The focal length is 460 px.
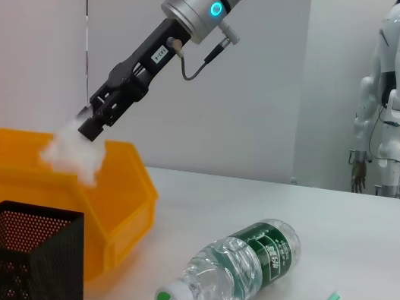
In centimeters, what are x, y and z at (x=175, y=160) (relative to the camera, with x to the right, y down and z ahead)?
(-4.6, 2.0, 88.1)

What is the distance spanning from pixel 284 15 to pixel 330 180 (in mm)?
1859

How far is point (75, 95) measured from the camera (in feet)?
2.78

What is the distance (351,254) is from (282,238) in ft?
0.47

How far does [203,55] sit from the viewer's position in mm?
825

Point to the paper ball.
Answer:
[72, 154]

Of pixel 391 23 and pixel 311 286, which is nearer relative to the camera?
pixel 311 286

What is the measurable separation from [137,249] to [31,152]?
176mm

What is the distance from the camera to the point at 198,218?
648mm

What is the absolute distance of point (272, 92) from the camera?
0.82 metres

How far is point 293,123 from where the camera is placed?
0.82m

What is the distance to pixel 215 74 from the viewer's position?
2.718ft

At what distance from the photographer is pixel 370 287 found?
0.49 metres

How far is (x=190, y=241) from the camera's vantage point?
573 millimetres

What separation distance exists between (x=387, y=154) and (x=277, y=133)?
1.06 m

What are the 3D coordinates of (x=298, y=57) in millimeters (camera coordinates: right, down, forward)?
(169, -159, 796)

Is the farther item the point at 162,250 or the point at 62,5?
the point at 62,5
